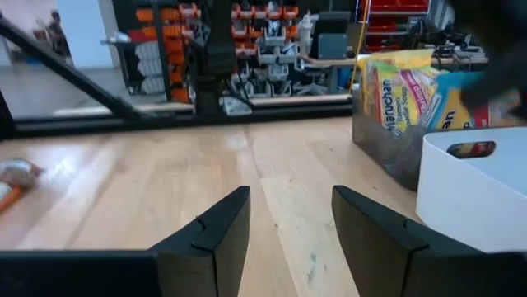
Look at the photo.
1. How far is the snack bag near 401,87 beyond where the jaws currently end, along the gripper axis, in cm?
about 29.7 centimetres
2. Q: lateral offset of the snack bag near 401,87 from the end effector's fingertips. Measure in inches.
7.3 inches to the right
